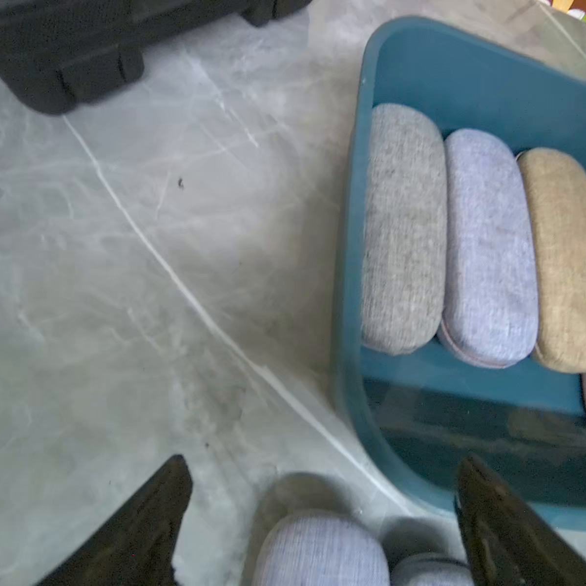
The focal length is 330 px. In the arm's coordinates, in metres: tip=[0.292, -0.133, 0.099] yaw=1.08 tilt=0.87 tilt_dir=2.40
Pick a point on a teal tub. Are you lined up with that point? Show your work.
Teal tub: at (516, 76)
Spot straight below the gripper: (276, 452)
Gap right in the picture ≈ 0.142 m
Gap up in the picture ≈ 0.216 m
Picture right, in the arm's axes = (cos(yaw), sin(yaw)) = (cos(1.08), sin(1.08)) = (0.471, 0.882)
Picture up, in the arm's axes = (-sin(yaw), cos(yaw)) = (-0.882, 0.471)
Move = gap right * picture right + gap up * picture up = 0.142 * (0.471, 0.882) + 0.216 * (-0.882, 0.471) = (-0.124, 0.227) m
New position = tip + move = (0.292, -0.133) + (-0.124, 0.227) = (0.168, 0.094) m
Distance to move = sqrt((-0.124)^2 + 0.227^2) = 0.259 m
Lined up (within 0.02 m)? 0.259 >= 0.02, so no
